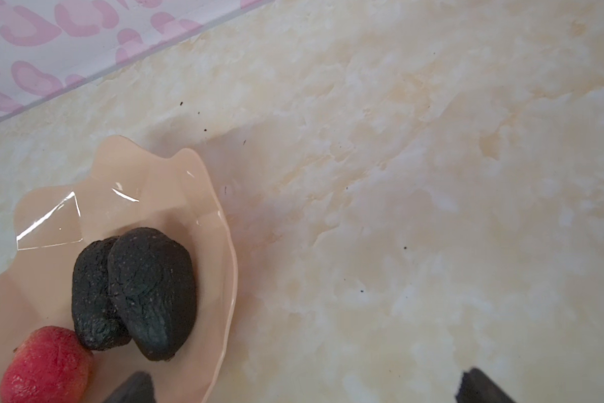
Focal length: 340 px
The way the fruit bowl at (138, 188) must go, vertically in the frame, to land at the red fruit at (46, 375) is down.
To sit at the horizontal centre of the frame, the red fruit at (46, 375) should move right.
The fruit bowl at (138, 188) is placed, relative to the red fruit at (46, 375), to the right in this shot.
